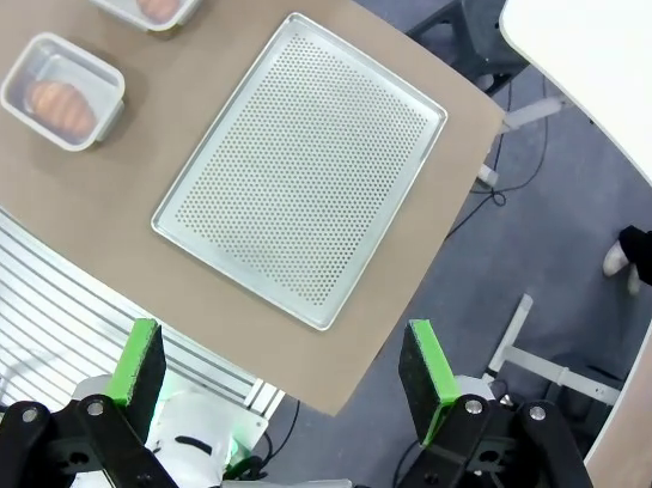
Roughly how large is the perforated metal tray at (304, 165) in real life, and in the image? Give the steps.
Physical size ≈ 40.7 cm
Edges: (235, 281), (371, 60)
Apparent size = √((371 − 235)² + (281 − 60)²) = 259 px
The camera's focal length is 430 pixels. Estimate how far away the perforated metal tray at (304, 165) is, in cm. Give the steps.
Distance = focal length × physical size ÷ apparent size = 430 × 40.7 ÷ 259 = 67.6 cm
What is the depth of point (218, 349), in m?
0.621
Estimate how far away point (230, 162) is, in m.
0.635
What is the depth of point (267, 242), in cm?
63.6
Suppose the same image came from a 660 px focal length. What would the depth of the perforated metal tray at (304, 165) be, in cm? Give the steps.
Distance = focal length × physical size ÷ apparent size = 660 × 40.7 ÷ 259 = 103.7 cm
